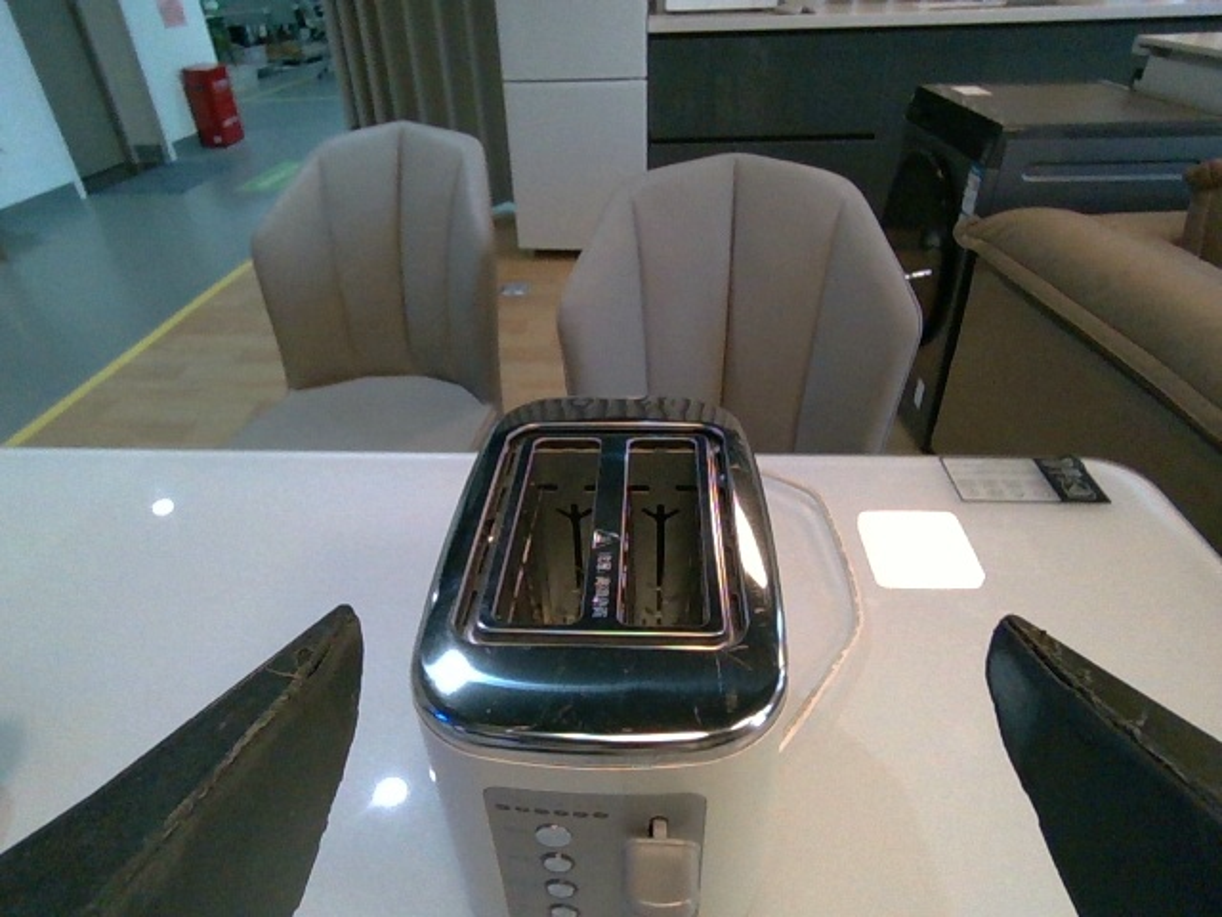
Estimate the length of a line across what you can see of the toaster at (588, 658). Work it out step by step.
Physical span ≈ 14.6 cm
Edge pixels: (413, 658), (783, 658)
Apparent span = 783 - 413 = 370 px
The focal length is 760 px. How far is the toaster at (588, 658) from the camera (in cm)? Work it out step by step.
Distance = focal length × physical span / apparent span = 760 × 14.6 / 370 = 30.0 cm
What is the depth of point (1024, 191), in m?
1.711
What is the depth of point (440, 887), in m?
0.408
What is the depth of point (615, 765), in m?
0.270
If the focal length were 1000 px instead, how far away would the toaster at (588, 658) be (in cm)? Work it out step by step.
Distance = focal length × physical span / apparent span = 1000 × 14.6 / 370 = 39.5 cm
